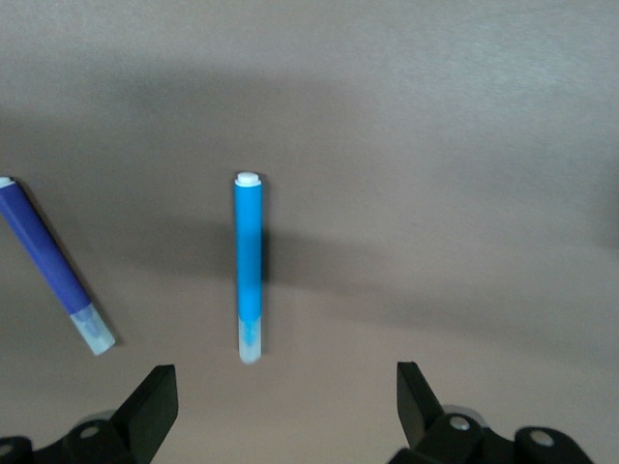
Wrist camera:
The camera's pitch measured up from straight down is 22°.
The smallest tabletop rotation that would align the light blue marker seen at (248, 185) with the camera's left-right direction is 87°.
